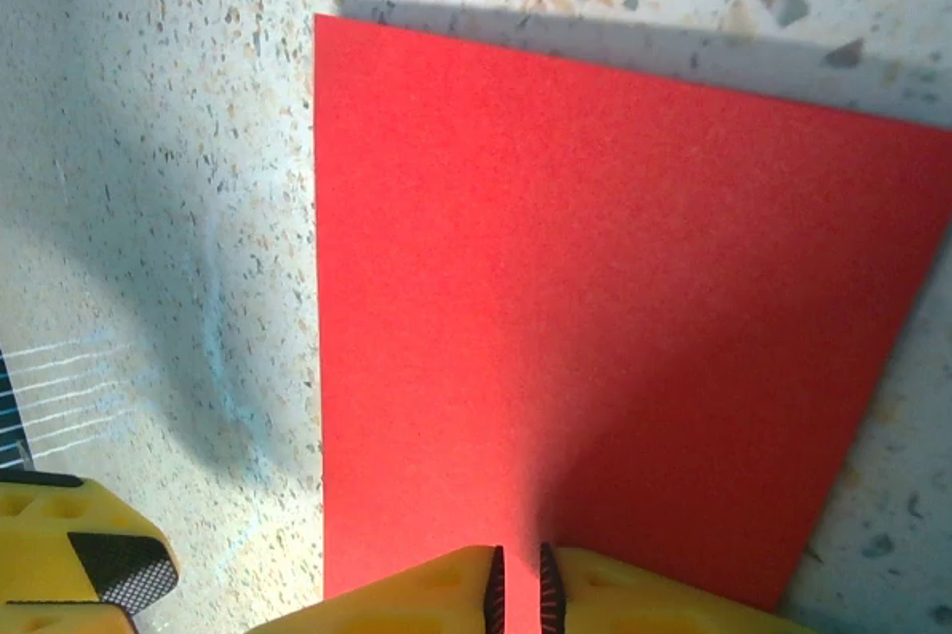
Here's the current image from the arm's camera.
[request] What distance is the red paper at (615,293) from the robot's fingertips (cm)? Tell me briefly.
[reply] About 4.6cm straight-line.
